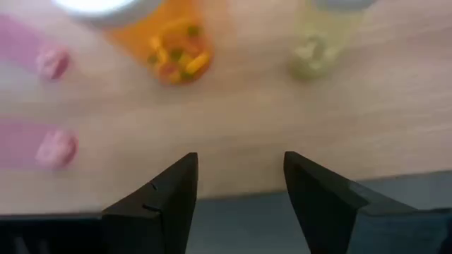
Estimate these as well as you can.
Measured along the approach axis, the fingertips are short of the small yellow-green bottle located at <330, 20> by 3.6cm.
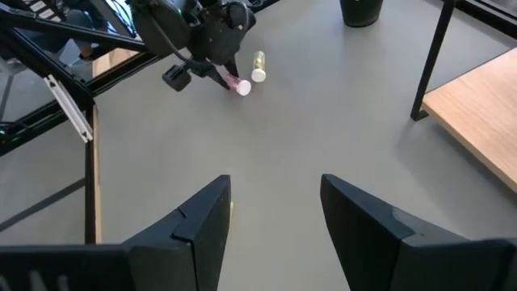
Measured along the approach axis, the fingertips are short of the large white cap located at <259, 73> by 41.3cm.
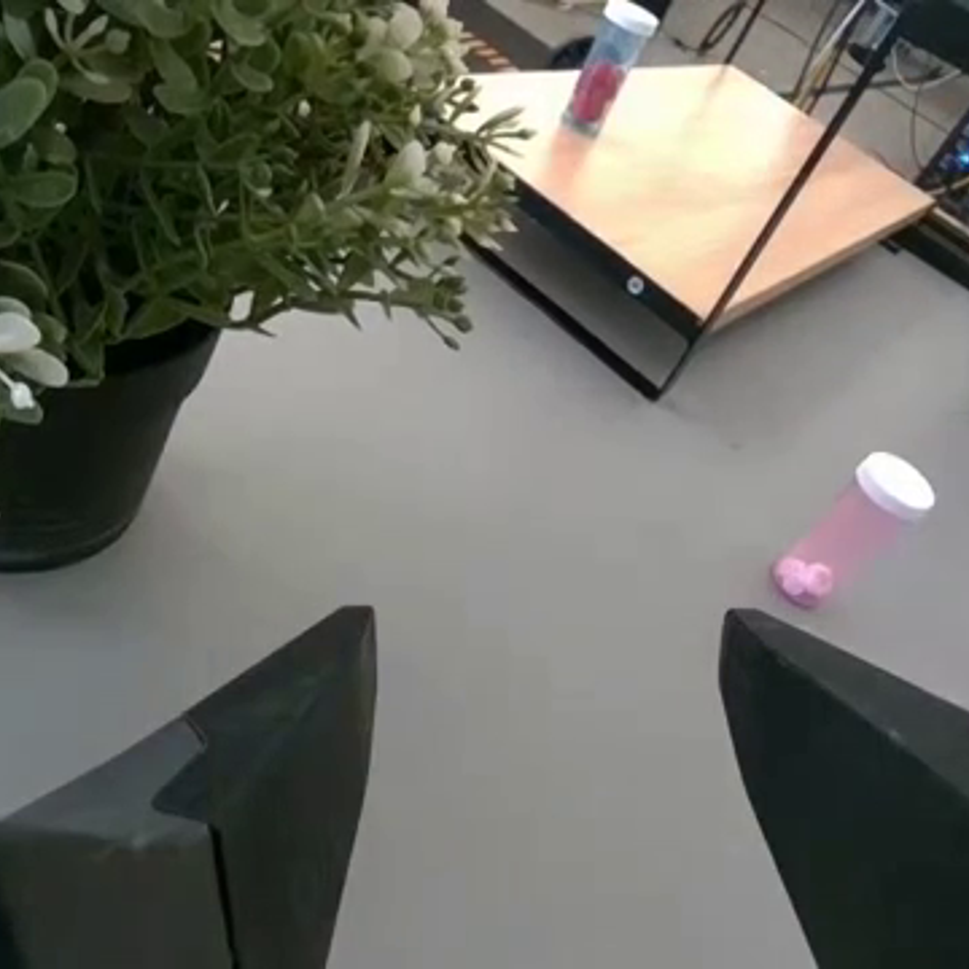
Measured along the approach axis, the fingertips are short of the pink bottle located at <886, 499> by 18.0cm.
